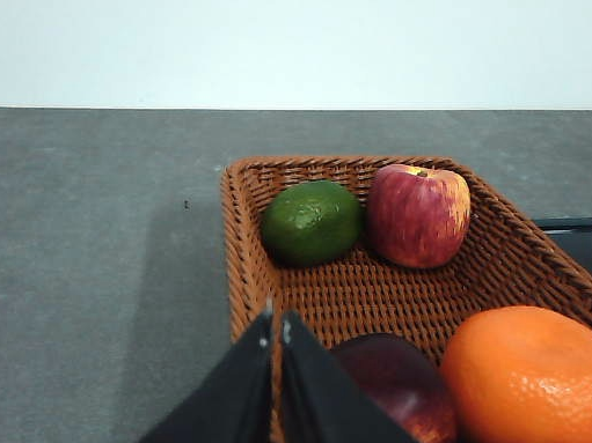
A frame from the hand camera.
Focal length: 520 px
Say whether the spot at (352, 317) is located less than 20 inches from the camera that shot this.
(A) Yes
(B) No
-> A
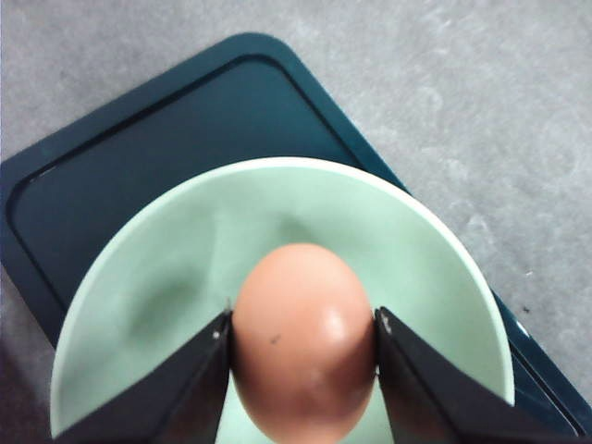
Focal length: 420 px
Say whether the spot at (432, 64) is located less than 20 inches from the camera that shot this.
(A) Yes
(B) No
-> A
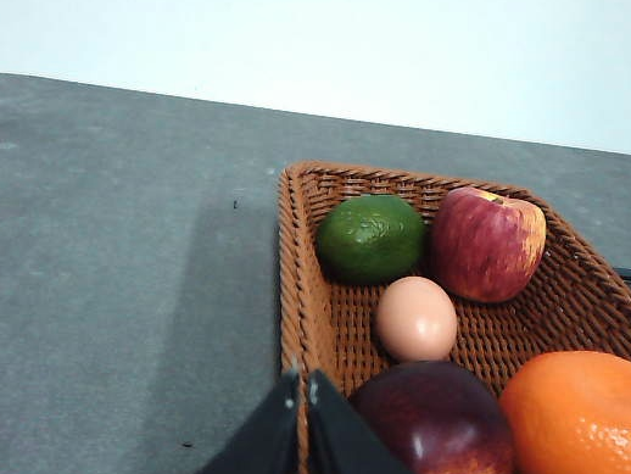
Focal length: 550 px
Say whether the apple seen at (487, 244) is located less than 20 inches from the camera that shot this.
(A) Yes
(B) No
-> A
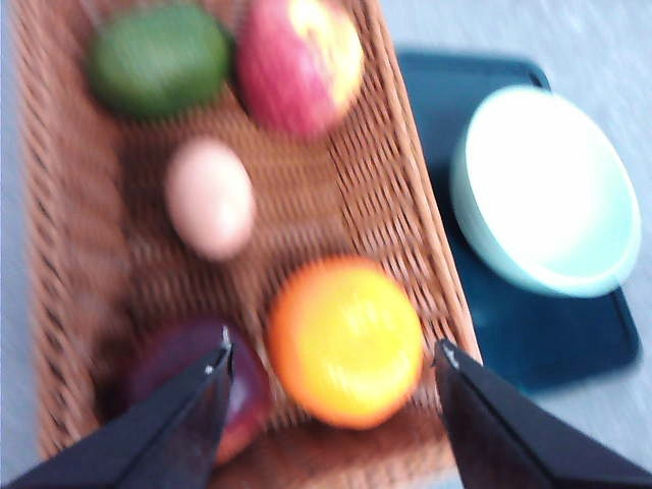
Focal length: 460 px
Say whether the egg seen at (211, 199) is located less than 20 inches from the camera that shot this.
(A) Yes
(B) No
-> A
